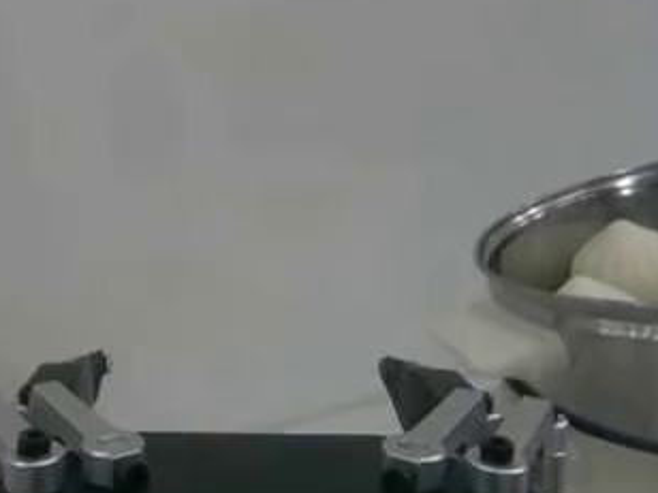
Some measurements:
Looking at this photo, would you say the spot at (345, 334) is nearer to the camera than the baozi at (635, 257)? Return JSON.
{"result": false}

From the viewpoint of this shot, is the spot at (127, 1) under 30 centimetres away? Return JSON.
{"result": false}

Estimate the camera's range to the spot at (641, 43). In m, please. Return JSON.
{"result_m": 0.732}

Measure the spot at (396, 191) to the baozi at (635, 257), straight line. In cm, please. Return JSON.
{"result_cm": 27.4}

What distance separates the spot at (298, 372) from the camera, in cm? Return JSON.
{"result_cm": 76.9}

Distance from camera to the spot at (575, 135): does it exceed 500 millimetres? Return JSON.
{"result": true}

